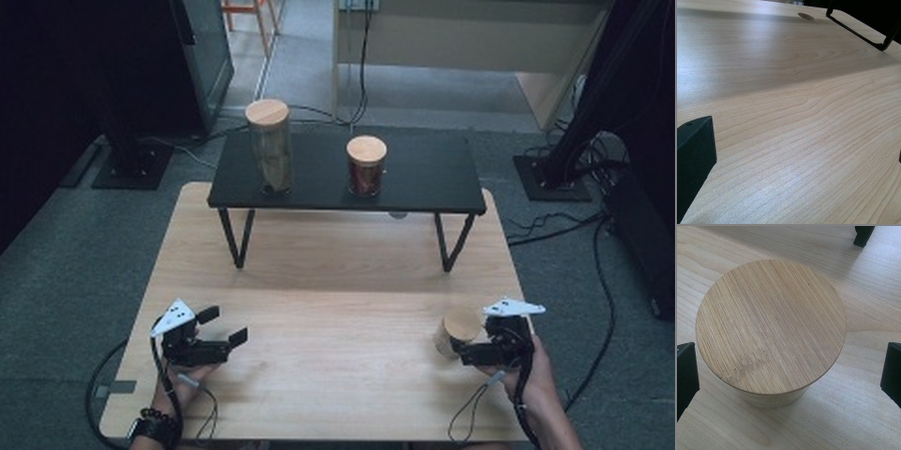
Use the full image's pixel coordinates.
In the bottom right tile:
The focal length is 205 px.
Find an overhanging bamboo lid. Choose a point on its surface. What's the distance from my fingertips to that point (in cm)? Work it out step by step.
Where the fingertips would meet: pixel (788, 349), depth ≈ 11.2 cm
Overhanging bamboo lid: pixel (771, 319), depth ≈ 10.0 cm
Forward = object depth − fingertip depth = 10.0 − 11.2 = -1.2 cm
Right of the fingertips ≈ -0.9 cm
Down from the fingertips ≈ -1.6 cm
Distance = √(forward² + right² + down²) = √((-1.2)² + (-0.9)² + (-1.6)²) = 2.2 cm
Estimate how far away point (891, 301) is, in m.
0.218
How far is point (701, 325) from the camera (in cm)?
9.9
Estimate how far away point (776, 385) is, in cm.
9.0
